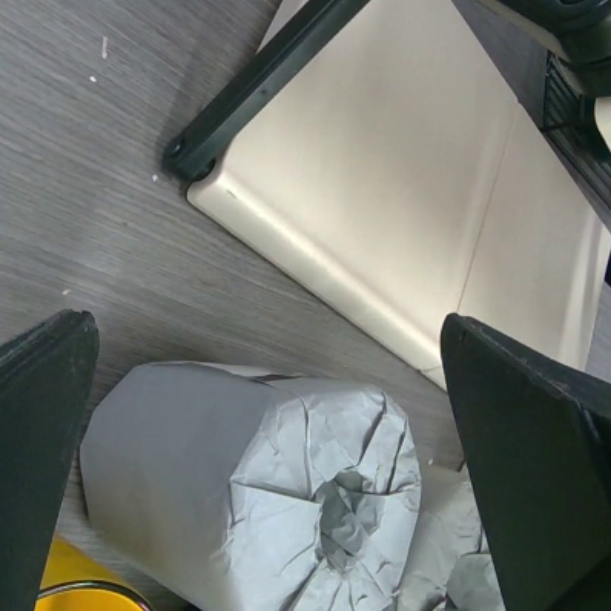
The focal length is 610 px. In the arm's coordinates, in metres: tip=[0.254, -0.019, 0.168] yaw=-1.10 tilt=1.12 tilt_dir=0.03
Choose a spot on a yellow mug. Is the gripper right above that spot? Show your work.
Yellow mug: pixel (75, 584)
Going straight down, the gripper lands at: (38, 307)
Error right in the image ≈ -0.016 m (as if seen from straight overhead; perspective puts the point's pixel right of the landing spot)
Error up in the image ≈ -0.084 m
Image right, in the arm's axes = (cos(yaw), sin(yaw)) = (cos(-1.10), sin(-1.10)) = (0.454, -0.891)
Image up, in the arm's axes = (-sin(yaw), cos(yaw)) = (0.891, 0.454)
Move = error right × image right + error up × image up = -0.016 × (0.454, -0.891) + (-0.084) × (0.891, 0.454) = (-0.082, -0.024) m
Target = tip + move = (0.254, -0.019) + (-0.082, -0.024) = (0.172, -0.043) m
Length of the move = √((-0.082)² + (-0.024)²) = 0.085 m
Lined up (within 0.02 m)? 0.085 ≥ 0.02, so no
